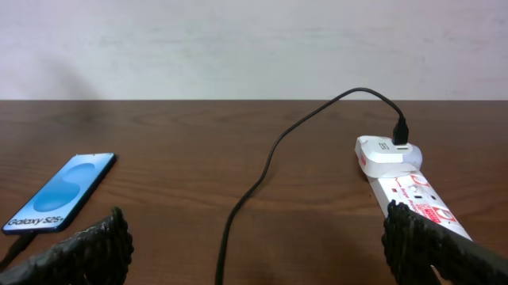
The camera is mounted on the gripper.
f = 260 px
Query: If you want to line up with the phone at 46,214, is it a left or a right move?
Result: left
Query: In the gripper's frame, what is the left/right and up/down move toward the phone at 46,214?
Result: left by 25.7 cm, then down by 14.4 cm
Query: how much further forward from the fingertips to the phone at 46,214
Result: 17.8 cm
